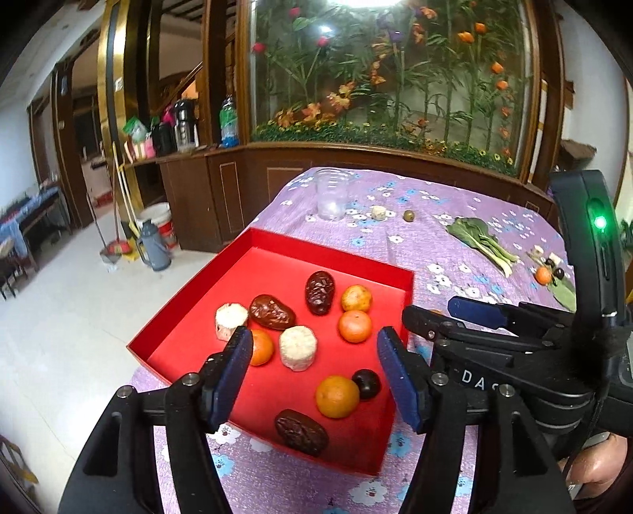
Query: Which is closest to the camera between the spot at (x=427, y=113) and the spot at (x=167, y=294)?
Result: spot at (x=427, y=113)
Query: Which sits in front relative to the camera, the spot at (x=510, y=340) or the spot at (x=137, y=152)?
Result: spot at (x=510, y=340)
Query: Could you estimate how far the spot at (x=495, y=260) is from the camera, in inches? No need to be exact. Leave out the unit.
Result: 14
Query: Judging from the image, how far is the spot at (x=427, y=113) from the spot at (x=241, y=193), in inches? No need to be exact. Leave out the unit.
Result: 50
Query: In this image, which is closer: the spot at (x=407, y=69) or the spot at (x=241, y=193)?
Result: spot at (x=407, y=69)
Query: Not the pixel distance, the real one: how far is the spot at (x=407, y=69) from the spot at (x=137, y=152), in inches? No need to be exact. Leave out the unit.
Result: 74
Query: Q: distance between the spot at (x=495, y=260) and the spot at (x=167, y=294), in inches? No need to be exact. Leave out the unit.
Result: 63
